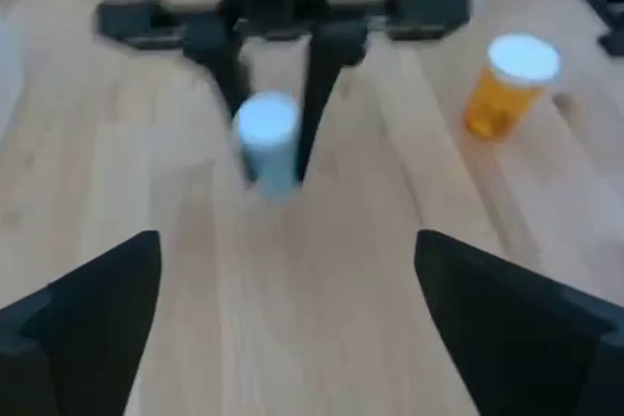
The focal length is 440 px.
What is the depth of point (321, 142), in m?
0.343
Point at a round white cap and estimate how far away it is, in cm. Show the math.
Position in the image: (524, 57)
Endpoints: (490, 60), (559, 60)
Size in pixels = 559 - 490 = 69 px
True size ≈ 4.4 cm
Distance from the camera = focal length * true size / size in pixels = 440 * 4.4 / 69 = 28.1 cm
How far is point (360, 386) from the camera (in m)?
0.243
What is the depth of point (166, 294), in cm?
27.9
